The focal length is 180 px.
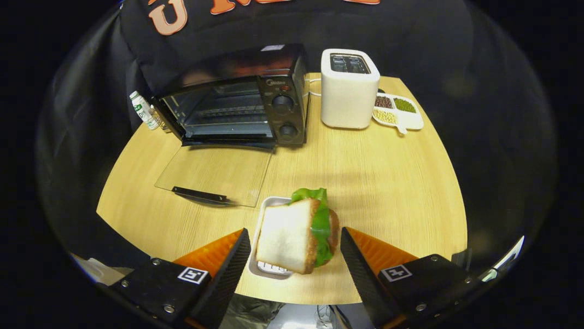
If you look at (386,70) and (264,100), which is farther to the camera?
(386,70)

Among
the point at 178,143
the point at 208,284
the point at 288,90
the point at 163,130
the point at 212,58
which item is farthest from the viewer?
the point at 163,130

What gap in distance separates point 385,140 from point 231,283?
425mm

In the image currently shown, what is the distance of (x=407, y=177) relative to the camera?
0.32 m

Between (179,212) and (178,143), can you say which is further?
(178,143)

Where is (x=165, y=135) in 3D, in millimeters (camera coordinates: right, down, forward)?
(-431, -110, 495)

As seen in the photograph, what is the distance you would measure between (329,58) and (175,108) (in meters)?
0.40

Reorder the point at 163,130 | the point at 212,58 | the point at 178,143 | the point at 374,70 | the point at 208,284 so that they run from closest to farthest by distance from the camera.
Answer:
the point at 208,284 → the point at 374,70 → the point at 212,58 → the point at 178,143 → the point at 163,130

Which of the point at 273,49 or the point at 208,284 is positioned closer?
the point at 208,284

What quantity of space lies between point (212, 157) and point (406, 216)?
1.479ft

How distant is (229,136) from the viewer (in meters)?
0.40

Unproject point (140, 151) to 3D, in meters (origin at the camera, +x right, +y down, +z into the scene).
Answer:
(-0.546, -0.049, 0.474)

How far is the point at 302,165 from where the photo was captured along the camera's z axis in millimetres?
371

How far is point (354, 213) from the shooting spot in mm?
300

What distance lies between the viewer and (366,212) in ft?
0.97

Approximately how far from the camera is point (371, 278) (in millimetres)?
69

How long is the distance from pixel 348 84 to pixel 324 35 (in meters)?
0.43

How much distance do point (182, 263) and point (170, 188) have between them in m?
0.38

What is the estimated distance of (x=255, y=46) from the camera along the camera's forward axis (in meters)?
0.58

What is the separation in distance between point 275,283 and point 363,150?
35.4cm

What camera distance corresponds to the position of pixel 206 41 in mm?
551

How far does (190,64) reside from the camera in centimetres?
66.9

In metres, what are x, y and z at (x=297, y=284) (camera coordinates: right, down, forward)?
(0.008, 0.230, 0.235)
